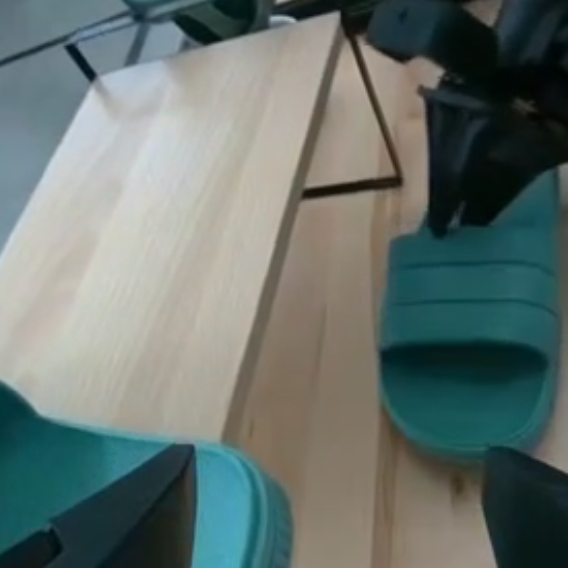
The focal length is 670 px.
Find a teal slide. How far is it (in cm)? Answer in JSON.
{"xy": [469, 317], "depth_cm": 37.9}
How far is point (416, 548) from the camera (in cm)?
36.9
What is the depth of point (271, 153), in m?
0.368
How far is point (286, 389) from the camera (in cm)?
46.2
